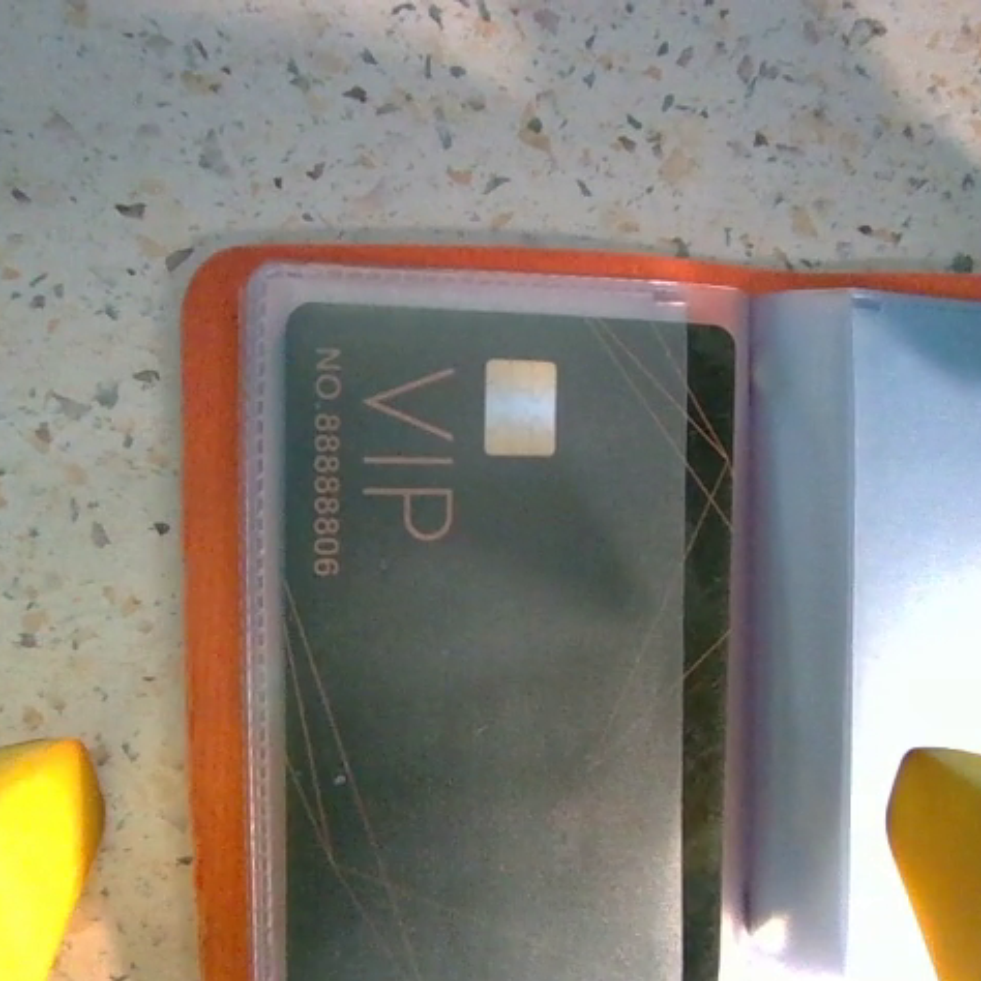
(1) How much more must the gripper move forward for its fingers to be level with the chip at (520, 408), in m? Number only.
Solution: 0.021
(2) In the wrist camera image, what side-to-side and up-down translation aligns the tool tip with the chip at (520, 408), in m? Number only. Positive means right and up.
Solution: (0.003, 0.039)
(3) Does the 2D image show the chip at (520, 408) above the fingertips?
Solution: yes
